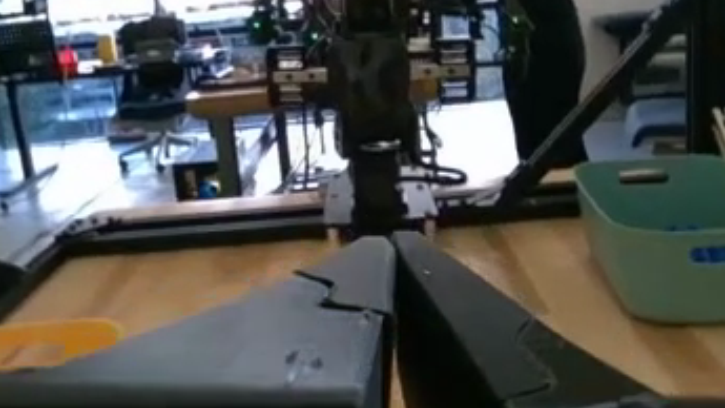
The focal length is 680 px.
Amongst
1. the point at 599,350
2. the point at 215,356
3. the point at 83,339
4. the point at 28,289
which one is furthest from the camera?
the point at 28,289

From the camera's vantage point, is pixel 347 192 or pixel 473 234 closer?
pixel 473 234

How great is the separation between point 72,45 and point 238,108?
2606mm

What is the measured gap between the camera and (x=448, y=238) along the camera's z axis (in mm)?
736

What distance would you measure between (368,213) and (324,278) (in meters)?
0.679

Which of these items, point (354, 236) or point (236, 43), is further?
point (236, 43)

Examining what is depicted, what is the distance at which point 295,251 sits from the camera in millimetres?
738

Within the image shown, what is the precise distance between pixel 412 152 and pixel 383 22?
0.192m

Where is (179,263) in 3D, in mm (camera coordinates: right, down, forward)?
(-198, 64, 730)

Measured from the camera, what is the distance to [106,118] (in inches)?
176.17

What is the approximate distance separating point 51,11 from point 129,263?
410.3 cm

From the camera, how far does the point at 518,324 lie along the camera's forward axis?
7.5 cm

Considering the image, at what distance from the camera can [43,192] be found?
4019 millimetres

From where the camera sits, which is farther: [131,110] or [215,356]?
[131,110]

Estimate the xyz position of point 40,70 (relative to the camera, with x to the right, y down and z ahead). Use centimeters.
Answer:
(-195.3, -80.7, 395.7)

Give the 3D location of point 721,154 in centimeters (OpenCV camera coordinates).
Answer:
(37.7, -5.3, 73.4)

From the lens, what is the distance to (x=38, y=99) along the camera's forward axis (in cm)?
439.0

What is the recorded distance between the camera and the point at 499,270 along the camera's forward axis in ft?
2.131

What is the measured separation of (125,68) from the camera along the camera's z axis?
378.5 cm

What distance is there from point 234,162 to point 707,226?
162.8cm

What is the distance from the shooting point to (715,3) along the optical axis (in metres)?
0.700

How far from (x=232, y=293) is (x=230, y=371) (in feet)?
2.001

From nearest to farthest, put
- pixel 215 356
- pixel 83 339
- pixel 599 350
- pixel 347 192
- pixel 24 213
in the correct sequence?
pixel 215 356 → pixel 83 339 → pixel 599 350 → pixel 347 192 → pixel 24 213
